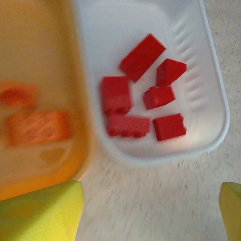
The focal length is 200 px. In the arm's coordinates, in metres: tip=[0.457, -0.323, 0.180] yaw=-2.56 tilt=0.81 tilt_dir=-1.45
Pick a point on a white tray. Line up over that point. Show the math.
White tray: at (223, 115)
Where the gripper would land: (96, 177)
Gap right in the image ≈ 0.138 m
Gap up in the image ≈ 0.074 m
Image right, in the arm's axes = (cos(yaw), sin(yaw)) = (cos(-2.56), sin(-2.56)) = (-0.836, -0.549)
Image up, in the arm's axes = (-sin(yaw), cos(yaw)) = (0.549, -0.836)
Move = gap right * image right + gap up * image up = 0.138 * (-0.836, -0.549) + 0.074 * (0.549, -0.836) = (-0.075, -0.138) m
Target = tip + move = (0.457, -0.323) + (-0.075, -0.138) = (0.382, -0.461) m
Length of the move = sqrt((-0.075)^2 + (-0.138)^2) = 0.157 m
Already lined up (within 0.02 m)? 0.157 >= 0.02, so no
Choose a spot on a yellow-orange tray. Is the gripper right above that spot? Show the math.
Yellow-orange tray: at (33, 45)
Where the gripper would land: (96, 177)
Gap right in the image ≈ -0.084 m
Gap up in the image ≈ 0.150 m
Image right, in the arm's axes = (cos(yaw), sin(yaw)) = (cos(-2.56), sin(-2.56)) = (-0.836, -0.549)
Image up, in the arm's axes = (-sin(yaw), cos(yaw)) = (0.549, -0.836)
Move = gap right * image right + gap up * image up = -0.084 * (-0.836, -0.549) + 0.150 * (0.549, -0.836) = (0.153, -0.079) m
Target = tip + move = (0.457, -0.323) + (0.153, -0.079) = (0.610, -0.402) m
Length of the move = sqrt(0.153^2 + (-0.079)^2) = 0.172 m
Lined up (within 0.02 m)? 0.172 >= 0.02, so no
